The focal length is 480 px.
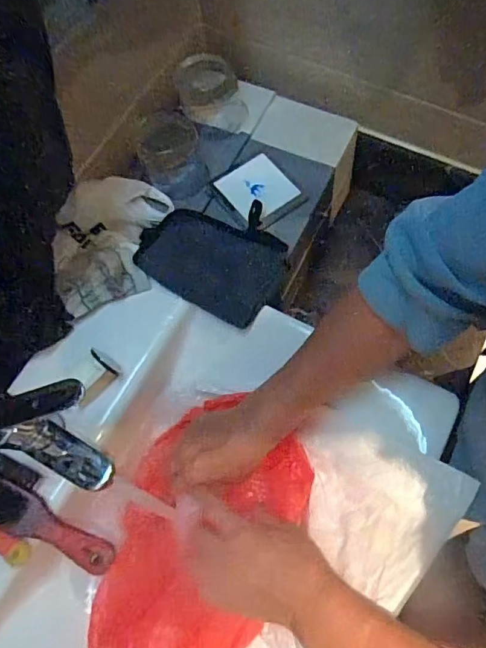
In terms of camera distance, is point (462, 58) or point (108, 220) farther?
point (108, 220)

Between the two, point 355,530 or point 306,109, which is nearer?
point 355,530

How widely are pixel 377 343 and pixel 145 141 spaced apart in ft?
1.107

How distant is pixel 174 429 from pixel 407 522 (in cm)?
25.6

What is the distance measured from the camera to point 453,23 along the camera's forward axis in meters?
0.422

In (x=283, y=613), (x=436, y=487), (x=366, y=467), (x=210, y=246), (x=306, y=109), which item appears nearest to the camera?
(x=283, y=613)

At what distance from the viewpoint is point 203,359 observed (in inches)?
20.76

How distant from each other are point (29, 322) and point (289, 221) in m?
0.286

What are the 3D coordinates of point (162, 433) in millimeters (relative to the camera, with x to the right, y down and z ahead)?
(-85, 121, 529)

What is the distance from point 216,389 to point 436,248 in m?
0.290

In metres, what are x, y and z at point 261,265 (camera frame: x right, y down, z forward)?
(0.022, -0.061, 0.522)

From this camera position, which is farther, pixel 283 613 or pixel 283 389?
pixel 283 389

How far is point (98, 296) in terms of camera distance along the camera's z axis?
0.510 meters

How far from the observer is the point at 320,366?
1.487 feet

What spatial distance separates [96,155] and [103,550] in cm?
39.0

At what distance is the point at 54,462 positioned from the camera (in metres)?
0.405

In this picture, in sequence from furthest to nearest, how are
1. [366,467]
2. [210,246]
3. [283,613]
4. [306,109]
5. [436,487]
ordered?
[306,109] → [210,246] → [366,467] → [436,487] → [283,613]

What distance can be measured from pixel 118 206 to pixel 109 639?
41.1 centimetres

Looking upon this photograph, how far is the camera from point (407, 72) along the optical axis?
0.509m

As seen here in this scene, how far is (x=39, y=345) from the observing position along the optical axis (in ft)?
1.639

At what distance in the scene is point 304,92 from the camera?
611mm

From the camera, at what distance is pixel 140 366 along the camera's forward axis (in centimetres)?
50.8

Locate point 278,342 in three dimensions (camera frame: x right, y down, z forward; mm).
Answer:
(40, 21, 514)
